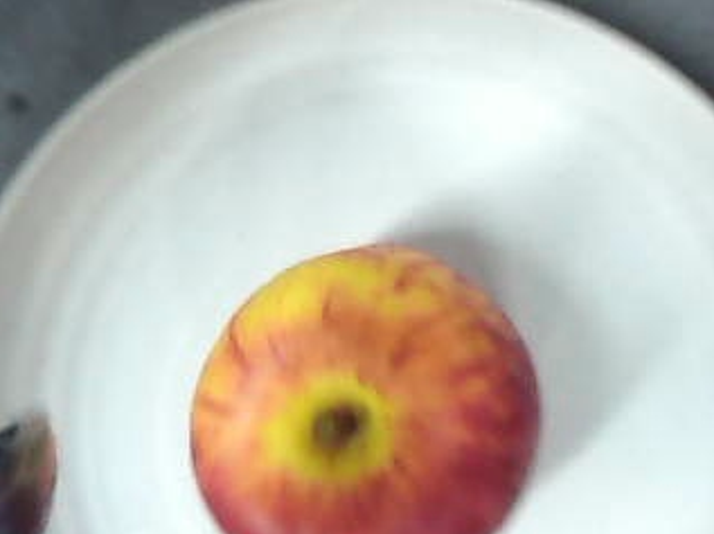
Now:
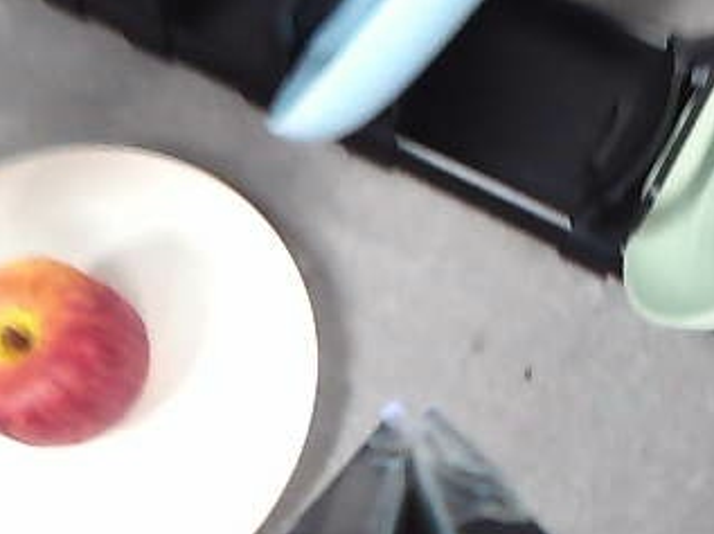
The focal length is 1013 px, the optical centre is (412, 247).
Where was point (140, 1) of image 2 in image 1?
out of view
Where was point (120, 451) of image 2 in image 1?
hidden
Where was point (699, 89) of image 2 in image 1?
out of view
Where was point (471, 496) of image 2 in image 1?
on the gripper
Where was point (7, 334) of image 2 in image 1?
[330, 418]
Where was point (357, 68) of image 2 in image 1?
out of view
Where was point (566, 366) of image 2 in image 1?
out of view
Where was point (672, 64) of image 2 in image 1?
out of view
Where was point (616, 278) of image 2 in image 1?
out of view
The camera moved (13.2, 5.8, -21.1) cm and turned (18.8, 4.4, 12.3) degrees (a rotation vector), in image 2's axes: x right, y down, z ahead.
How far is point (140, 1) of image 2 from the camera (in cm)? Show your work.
Same point in image 1: out of view, so can't triangulate
Depth ≈ 47.0 cm
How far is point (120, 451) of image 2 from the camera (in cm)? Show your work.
Same point in image 1: hidden, so can't triangulate
Depth ≈ 41.9 cm
